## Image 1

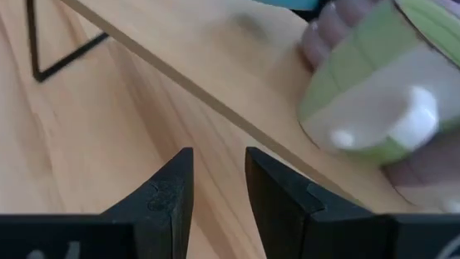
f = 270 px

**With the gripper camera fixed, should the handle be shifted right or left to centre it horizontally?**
left

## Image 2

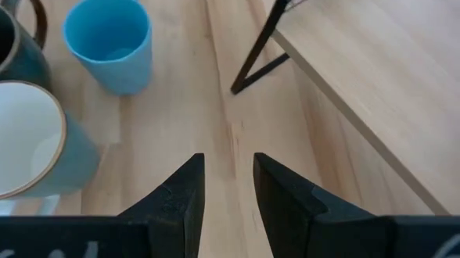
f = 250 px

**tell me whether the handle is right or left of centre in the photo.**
left

